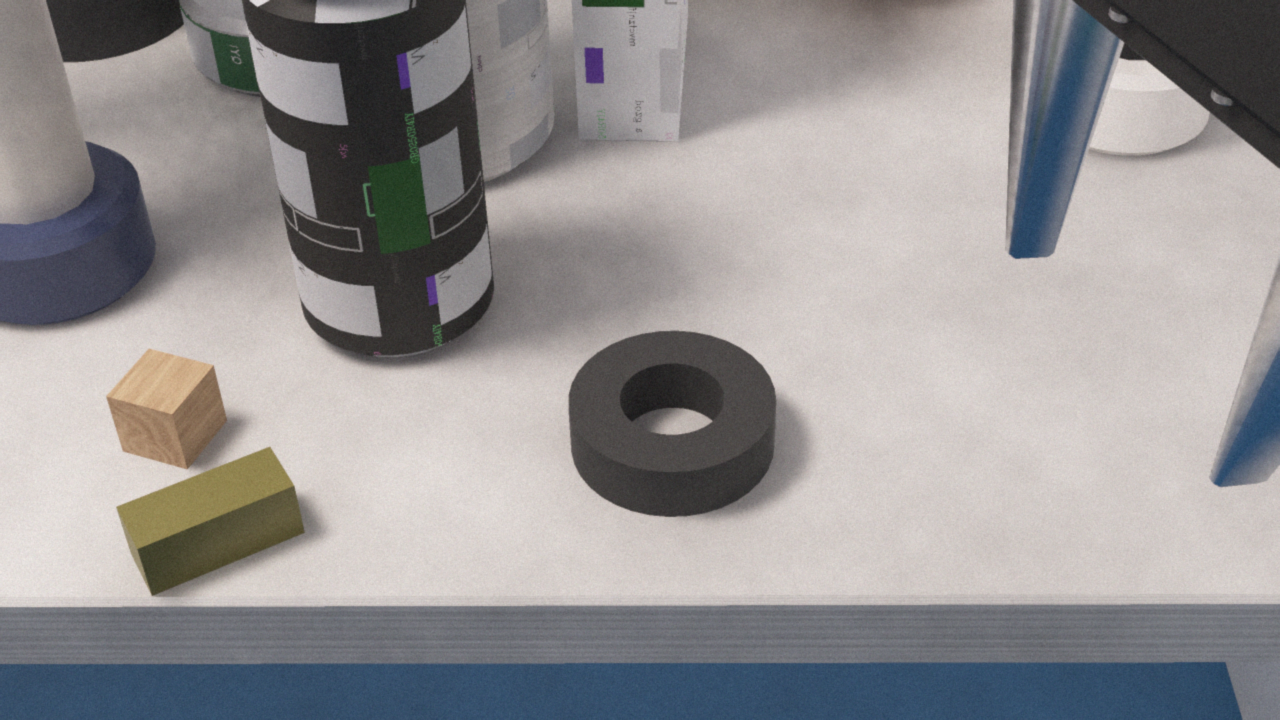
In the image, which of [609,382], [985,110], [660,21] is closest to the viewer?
[609,382]

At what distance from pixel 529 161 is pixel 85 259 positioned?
6.66 inches

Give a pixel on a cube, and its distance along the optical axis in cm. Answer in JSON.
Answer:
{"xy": [167, 408], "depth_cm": 52.5}

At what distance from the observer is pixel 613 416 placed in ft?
1.72

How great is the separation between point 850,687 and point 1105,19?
48.23 inches

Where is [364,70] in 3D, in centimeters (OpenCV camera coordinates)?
(-7.9, -8.3, 49.7)

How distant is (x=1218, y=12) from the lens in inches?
11.09

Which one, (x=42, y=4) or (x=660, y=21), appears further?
(x=660, y=21)

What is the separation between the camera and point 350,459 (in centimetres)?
54.1

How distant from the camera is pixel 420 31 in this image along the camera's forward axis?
498mm

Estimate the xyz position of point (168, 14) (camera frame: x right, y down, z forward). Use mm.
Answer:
(-198, -145, 730)

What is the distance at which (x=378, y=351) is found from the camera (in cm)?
56.7

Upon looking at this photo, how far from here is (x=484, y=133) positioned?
0.63 m

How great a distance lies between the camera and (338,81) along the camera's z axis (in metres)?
0.50

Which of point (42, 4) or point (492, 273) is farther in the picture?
point (492, 273)

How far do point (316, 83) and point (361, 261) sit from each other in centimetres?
6.5

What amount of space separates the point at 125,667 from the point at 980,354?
114.0cm

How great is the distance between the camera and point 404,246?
541mm
